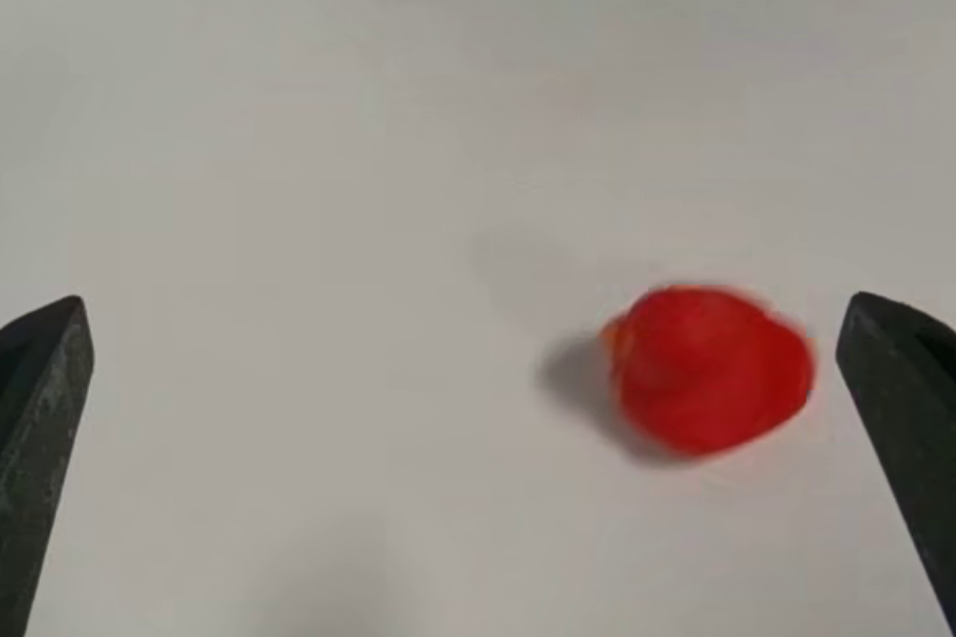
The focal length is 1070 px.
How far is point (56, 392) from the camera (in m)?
0.110
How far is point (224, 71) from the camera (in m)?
0.367
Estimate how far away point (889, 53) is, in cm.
32.8
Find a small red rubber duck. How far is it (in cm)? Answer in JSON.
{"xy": [706, 369], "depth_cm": 26.5}
